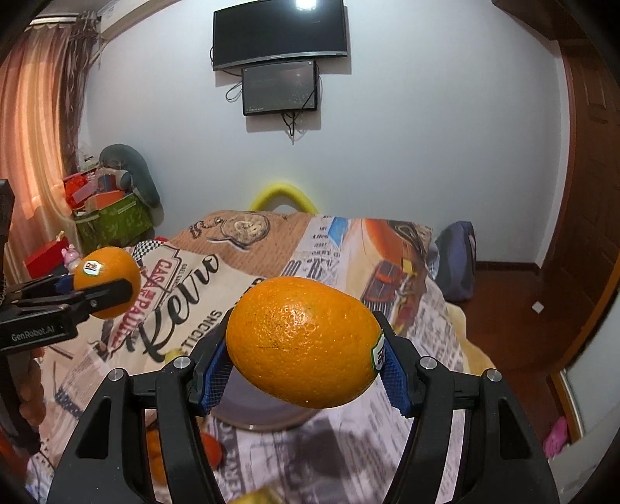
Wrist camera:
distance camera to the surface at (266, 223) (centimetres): 64.3
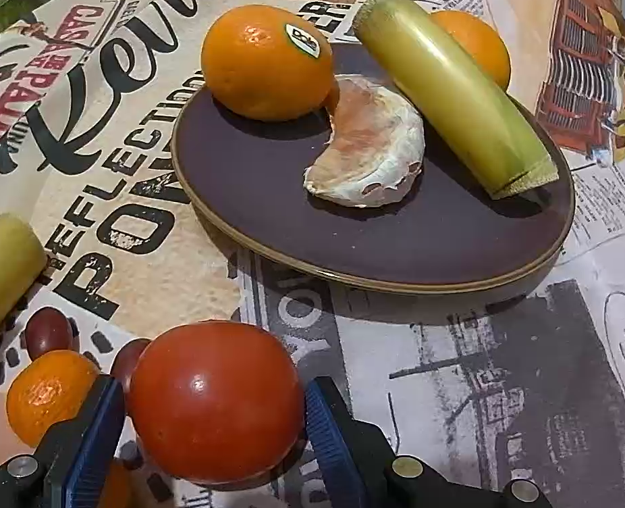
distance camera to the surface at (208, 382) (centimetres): 9.5
